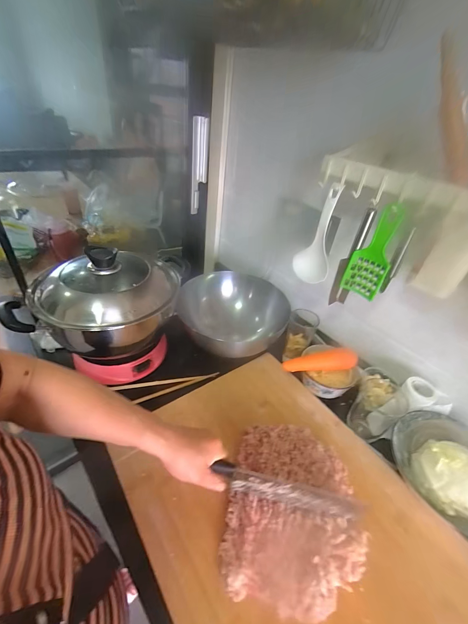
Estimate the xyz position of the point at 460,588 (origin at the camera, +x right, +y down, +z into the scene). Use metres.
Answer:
(0.312, 0.381, 0.384)

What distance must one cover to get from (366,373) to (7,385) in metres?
0.622

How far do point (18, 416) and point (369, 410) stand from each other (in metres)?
0.602

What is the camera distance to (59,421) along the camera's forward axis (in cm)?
32.2

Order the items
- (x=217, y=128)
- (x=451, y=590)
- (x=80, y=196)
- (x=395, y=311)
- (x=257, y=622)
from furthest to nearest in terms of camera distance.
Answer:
(x=80, y=196)
(x=217, y=128)
(x=395, y=311)
(x=451, y=590)
(x=257, y=622)

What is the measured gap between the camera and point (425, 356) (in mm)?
564

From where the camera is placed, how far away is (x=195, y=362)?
863 millimetres

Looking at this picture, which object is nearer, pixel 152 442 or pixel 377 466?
pixel 152 442

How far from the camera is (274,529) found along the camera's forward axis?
398mm

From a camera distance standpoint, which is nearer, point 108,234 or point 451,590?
point 451,590

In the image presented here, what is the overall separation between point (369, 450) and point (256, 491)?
9.69 inches

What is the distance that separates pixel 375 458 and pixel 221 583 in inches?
12.63

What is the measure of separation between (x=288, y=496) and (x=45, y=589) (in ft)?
0.957

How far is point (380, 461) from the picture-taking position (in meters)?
0.503

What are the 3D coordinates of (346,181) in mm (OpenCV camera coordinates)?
(195, -227, 484)

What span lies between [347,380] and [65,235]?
100.6 centimetres

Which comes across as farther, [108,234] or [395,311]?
[108,234]

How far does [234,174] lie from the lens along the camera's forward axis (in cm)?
81.0

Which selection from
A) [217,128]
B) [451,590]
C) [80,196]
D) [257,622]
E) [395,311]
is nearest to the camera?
[257,622]

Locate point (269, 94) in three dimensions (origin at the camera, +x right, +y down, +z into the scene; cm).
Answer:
(6.9, -42.5, 54.5)

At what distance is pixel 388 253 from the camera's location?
475mm

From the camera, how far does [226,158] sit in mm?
779

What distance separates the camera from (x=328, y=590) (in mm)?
346
